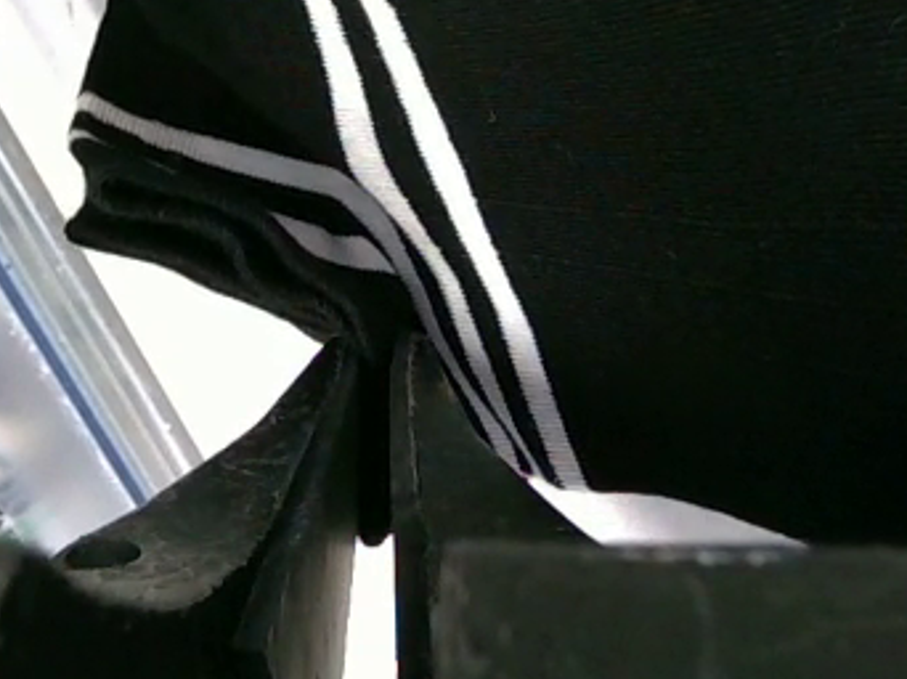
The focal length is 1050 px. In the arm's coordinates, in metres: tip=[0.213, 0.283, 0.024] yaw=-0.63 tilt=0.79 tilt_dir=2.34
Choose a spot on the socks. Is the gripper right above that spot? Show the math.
Socks: pixel (820, 104)
Going straight down, the gripper lands at: (379, 360)
Error right in the image ≈ 0.047 m
Error up in the image ≈ 0.065 m
Image right, in the arm's axes = (cos(yaw), sin(yaw)) = (cos(-0.63), sin(-0.63)) = (0.808, -0.589)
Image up, in the arm's axes = (-sin(yaw), cos(yaw)) = (0.589, 0.808)
Move = error right · image right + error up · image up = 0.047 · (0.808, -0.589) + 0.065 · (0.589, 0.808) = (0.076, 0.025) m
New position = tip + move = (0.213, 0.283) + (0.076, 0.025) = (0.289, 0.308) m
Length of the move = √(0.076² + 0.025²) = 0.080 m
Lined up (within 0.02 m)? 0.080 ≥ 0.02, so no
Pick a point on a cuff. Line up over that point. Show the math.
Cuff: pixel (242, 38)
Going straight down, the gripper lands at: (379, 360)
Error right in the image ≈ -0.026 m
Error up in the image ≈ 0.041 m
Image right, in the arm's axes = (cos(yaw), sin(yaw)) = (cos(-0.63), sin(-0.63)) = (0.808, -0.589)
Image up, in the arm's axes = (-sin(yaw), cos(yaw)) = (0.589, 0.808)
Move = error right · image right + error up · image up = -0.026 · (0.808, -0.589) + 0.041 · (0.589, 0.808) = (0.003, 0.048) m
New position = tip + move = (0.213, 0.283) + (0.003, 0.048) = (0.216, 0.331) m
Length of the move = √(0.003² + 0.048²) = 0.048 m
Lined up already (within 0.02 m)? 0.048 ≥ 0.02, so no
